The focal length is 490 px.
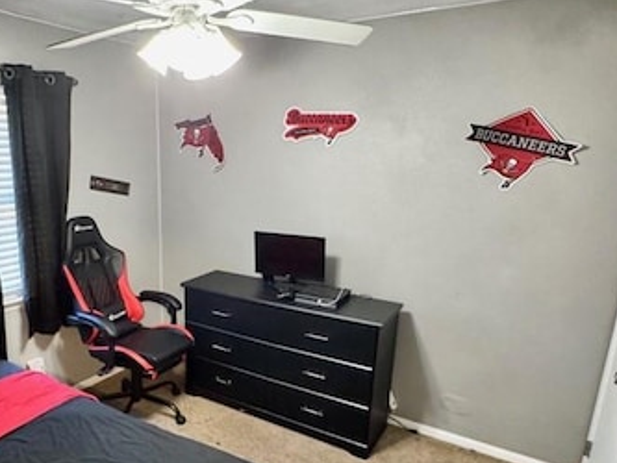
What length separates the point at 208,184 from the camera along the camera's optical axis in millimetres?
3539

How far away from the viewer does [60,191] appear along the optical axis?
2.89 m

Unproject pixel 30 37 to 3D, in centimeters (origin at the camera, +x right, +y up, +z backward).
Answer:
(-163, 112, -275)

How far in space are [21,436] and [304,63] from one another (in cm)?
254

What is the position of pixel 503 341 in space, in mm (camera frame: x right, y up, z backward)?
(1024, -618, -2859)

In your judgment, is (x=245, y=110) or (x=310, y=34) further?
(x=245, y=110)

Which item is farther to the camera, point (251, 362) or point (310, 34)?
point (251, 362)

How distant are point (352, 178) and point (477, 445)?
172 cm

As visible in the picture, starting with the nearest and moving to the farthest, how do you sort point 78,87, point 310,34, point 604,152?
point 310,34 < point 604,152 < point 78,87

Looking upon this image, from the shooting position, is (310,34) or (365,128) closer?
(310,34)

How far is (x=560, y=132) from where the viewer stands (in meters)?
2.66

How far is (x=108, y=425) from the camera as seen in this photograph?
190cm

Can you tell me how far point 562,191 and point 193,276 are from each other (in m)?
2.38

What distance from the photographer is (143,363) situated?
2690mm

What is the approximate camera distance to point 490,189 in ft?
9.20

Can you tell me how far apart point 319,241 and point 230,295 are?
64 cm

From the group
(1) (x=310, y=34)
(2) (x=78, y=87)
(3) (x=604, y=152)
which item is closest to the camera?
(1) (x=310, y=34)

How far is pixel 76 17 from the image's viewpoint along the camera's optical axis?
9.08 feet

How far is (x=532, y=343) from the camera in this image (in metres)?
2.80

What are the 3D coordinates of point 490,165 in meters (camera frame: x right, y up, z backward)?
(0.90, 0.32, -2.79)

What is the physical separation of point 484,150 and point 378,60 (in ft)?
2.51

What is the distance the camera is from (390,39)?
9.61ft

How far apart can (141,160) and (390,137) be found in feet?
5.80
